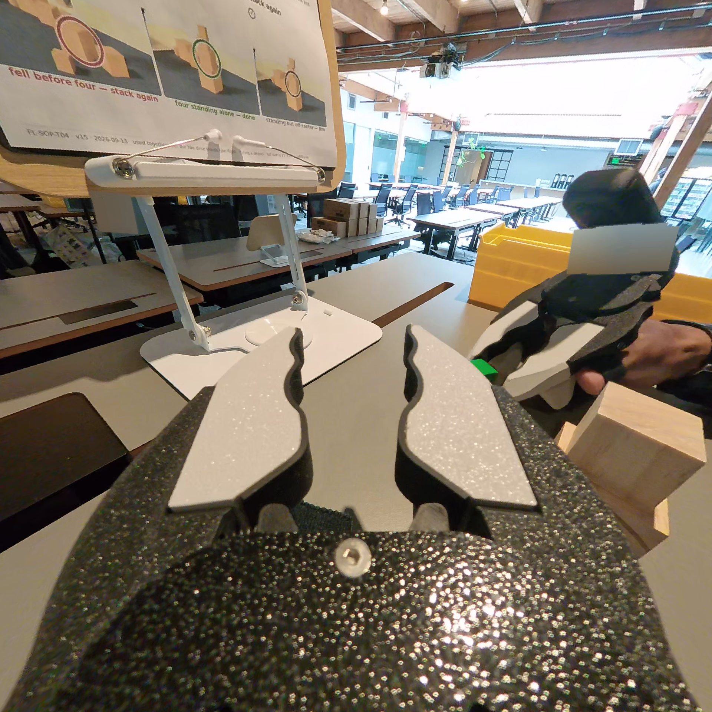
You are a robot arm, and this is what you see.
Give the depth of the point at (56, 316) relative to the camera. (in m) 1.213
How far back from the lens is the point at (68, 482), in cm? 18.1
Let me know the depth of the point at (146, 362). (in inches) 11.2
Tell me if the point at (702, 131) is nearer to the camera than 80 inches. nope
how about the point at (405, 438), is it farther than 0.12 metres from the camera nope
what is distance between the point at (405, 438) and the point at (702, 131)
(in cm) 634.4
